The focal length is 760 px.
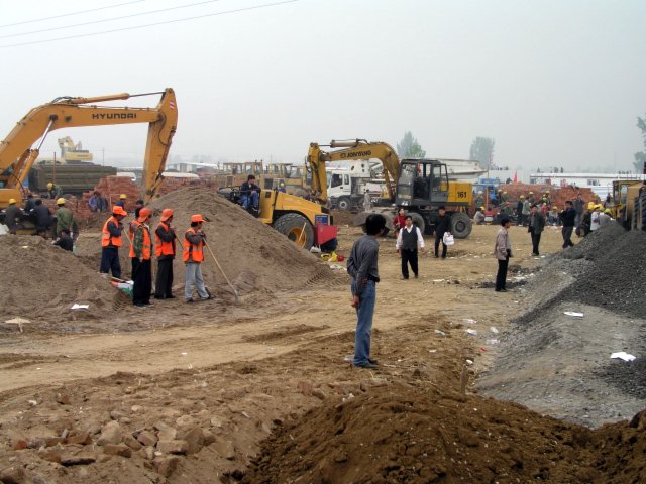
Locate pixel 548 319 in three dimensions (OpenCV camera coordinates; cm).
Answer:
(345, 118, 1163)

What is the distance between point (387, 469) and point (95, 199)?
2831 cm

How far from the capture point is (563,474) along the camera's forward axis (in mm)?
5148

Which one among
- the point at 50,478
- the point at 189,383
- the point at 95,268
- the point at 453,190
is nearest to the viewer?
the point at 50,478

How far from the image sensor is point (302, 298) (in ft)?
49.5

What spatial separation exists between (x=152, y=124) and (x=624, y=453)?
727 inches

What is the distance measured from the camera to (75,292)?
12953 millimetres

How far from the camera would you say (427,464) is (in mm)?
4855

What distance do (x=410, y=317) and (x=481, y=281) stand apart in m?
5.15

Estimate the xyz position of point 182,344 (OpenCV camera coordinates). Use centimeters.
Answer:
(-198, 144, 1069)

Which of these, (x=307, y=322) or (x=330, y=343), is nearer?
(x=330, y=343)

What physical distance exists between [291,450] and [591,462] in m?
2.21

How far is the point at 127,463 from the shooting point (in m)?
5.28

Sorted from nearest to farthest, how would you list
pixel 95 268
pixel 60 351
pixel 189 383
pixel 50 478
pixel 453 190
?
pixel 50 478 → pixel 189 383 → pixel 60 351 → pixel 95 268 → pixel 453 190

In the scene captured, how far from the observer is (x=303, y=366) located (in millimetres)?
8750

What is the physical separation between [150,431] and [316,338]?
535 centimetres

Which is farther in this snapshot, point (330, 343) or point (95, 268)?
point (95, 268)

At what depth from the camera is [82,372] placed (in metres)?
8.72

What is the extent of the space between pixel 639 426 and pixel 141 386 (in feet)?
14.5

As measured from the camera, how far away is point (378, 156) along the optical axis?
28312mm

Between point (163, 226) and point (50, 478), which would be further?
point (163, 226)

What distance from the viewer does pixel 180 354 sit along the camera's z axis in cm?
998

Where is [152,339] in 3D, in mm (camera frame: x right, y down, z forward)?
(-2478, 1419, 11078)
